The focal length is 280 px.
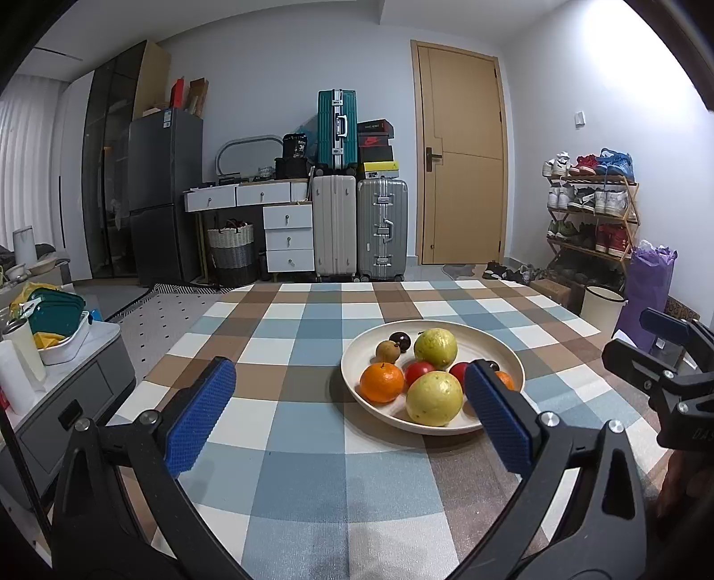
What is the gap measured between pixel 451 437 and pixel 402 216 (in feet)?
5.695

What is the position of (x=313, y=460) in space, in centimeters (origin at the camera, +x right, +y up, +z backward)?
(-2.8, -14.1, -17.9)

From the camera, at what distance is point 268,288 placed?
0.562 m

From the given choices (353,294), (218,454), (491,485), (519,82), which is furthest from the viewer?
(519,82)

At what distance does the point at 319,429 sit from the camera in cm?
21.1

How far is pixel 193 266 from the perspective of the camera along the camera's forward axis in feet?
6.506

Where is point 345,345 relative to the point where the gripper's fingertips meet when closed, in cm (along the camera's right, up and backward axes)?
(-0.6, -5.2, -22.4)

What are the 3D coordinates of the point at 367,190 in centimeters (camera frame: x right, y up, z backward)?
(12.2, 59.1, -175.9)

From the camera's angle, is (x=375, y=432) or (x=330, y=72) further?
(x=330, y=72)

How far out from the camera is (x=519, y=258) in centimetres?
221.8

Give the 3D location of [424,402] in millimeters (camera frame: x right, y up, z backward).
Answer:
(58, -95, -192)

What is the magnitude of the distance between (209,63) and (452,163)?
251.3 cm

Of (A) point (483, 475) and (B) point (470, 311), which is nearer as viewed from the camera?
(A) point (483, 475)

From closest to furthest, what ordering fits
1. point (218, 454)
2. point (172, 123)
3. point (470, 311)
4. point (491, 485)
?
point (491, 485) → point (218, 454) → point (470, 311) → point (172, 123)

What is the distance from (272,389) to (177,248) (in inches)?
78.27

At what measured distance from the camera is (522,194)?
206.4cm

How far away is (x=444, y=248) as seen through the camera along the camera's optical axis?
241.0 centimetres

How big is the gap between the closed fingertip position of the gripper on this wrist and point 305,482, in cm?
12.0

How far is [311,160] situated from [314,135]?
0.664 ft

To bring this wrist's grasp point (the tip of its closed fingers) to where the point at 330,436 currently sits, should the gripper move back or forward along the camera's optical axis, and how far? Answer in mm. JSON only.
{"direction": "forward", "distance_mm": 74}

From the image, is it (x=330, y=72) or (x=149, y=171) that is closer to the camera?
(x=149, y=171)

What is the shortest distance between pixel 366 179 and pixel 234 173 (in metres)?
1.130

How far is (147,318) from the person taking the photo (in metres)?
1.336

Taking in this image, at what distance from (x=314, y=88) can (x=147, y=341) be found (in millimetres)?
2234

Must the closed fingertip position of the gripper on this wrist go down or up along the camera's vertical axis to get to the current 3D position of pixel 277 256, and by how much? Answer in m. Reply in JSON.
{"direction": "up", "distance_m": 0.196}

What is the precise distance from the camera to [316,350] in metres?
0.341

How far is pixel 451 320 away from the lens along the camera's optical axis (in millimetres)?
418
